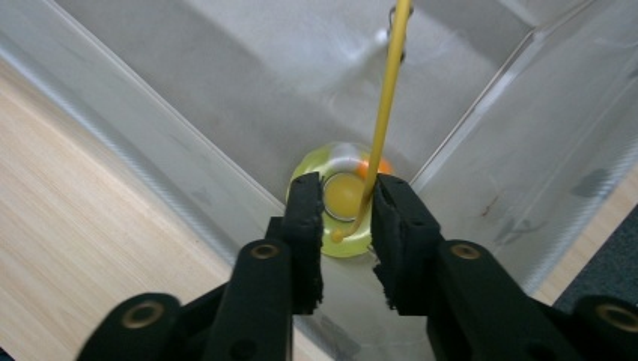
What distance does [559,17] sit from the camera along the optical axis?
26.7 cm

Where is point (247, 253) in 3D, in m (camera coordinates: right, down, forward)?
(-0.016, 0.016, 0.072)

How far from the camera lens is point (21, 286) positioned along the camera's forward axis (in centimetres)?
31.3

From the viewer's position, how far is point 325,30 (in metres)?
0.302

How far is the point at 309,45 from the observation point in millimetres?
302

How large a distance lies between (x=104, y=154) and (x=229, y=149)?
12.4cm

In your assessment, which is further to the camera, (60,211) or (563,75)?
(60,211)

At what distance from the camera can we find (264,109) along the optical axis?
30.3 centimetres

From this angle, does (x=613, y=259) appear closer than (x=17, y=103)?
No

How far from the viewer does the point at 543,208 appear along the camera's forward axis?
4.68 inches

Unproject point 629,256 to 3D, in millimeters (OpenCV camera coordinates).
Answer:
(890, 219, 931)

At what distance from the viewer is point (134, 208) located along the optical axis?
31.0cm

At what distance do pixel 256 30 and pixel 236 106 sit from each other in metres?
0.073

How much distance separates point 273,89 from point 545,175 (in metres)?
0.232

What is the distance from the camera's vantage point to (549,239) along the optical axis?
10.6 cm

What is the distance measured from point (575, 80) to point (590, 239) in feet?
0.619

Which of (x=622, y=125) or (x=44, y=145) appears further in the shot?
(x=44, y=145)

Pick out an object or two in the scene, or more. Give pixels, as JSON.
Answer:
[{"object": "thin yellow cord", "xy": [391, 74]}]
